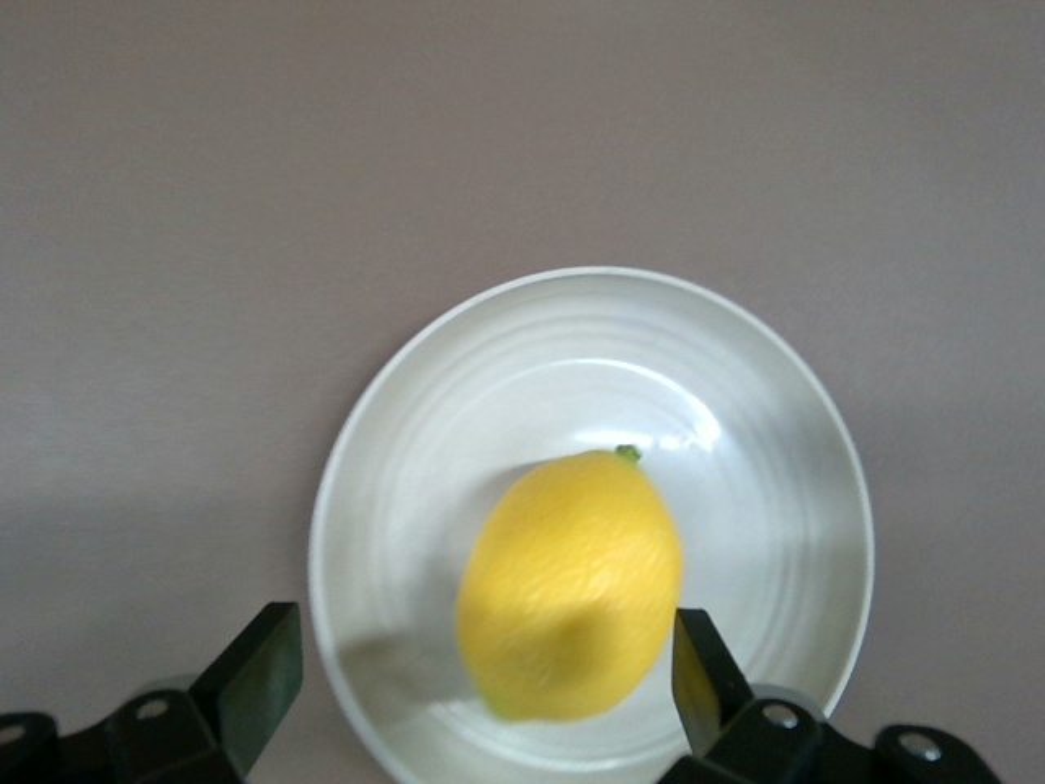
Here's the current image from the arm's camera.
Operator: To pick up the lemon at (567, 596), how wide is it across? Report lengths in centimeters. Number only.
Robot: 6.4
